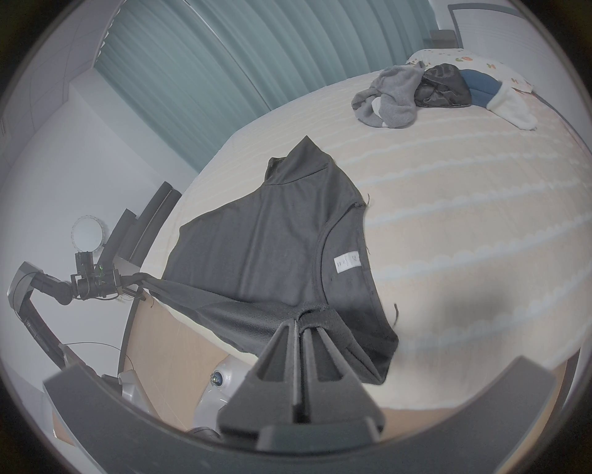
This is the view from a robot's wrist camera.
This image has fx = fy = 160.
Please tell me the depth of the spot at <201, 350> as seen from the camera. Looks like 75.9 cm.
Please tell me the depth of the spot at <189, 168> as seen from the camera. Looks like 209.8 cm.
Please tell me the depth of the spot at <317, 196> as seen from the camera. Looks like 27.1 cm.
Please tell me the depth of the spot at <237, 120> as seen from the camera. Looks like 146.1 cm.
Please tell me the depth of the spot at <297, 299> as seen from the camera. Looks like 19.3 cm.
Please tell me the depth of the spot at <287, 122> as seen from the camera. Looks like 64.0 cm.
